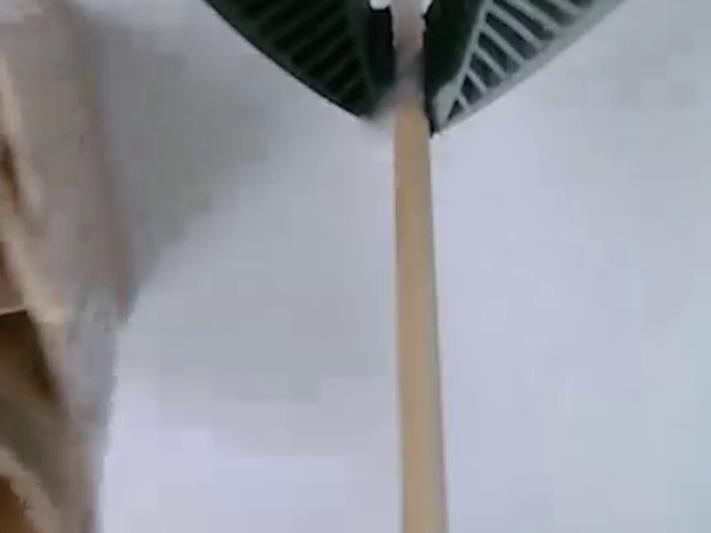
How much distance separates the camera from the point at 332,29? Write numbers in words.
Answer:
one hundred eleven millimetres
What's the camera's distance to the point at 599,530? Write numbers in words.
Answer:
three hundred eighty-three millimetres
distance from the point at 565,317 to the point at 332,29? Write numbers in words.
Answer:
two hundred seventy millimetres
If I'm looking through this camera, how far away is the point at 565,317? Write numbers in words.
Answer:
three hundred fifty-four millimetres
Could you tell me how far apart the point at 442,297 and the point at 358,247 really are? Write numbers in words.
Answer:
forty-six millimetres
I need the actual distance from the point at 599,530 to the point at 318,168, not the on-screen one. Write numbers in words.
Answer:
two hundred thirty-two millimetres
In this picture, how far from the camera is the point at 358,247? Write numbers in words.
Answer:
three hundred twenty-seven millimetres
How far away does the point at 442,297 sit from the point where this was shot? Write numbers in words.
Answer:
three hundred forty-two millimetres
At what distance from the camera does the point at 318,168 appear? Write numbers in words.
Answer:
three hundred sixteen millimetres
